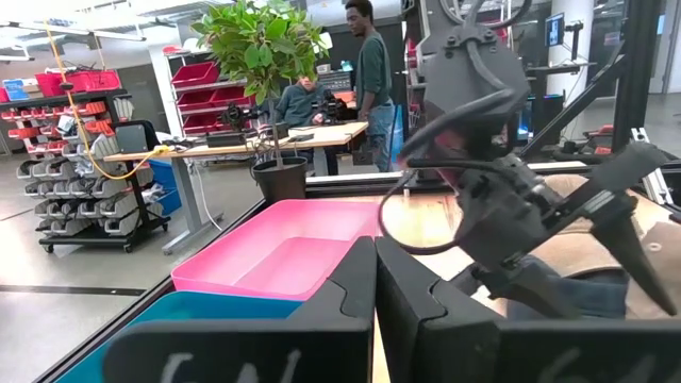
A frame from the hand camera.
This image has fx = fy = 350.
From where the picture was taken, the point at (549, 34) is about 3500 mm away.
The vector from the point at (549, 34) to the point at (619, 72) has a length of 3608 mm.
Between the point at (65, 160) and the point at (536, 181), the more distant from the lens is the point at (65, 160).
